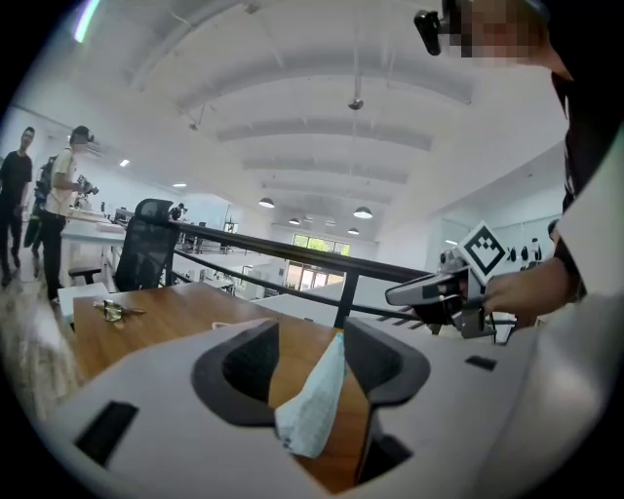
| the spot at pixel column 285, row 128 or the spot at pixel column 276, row 114 farther away | The spot at pixel column 285, row 128 |
| distance the spot at pixel column 285, row 315 to the spot at pixel column 187, row 289 | 0.46 metres |
| camera depth of the spot at pixel column 276, row 140 | 3.37 metres |
| the spot at pixel column 285, row 315 camera range | 0.57 metres |
| range to the spot at pixel column 205, row 130 | 2.83 metres |
| range to the spot at pixel column 187, row 289 | 0.53 metres |
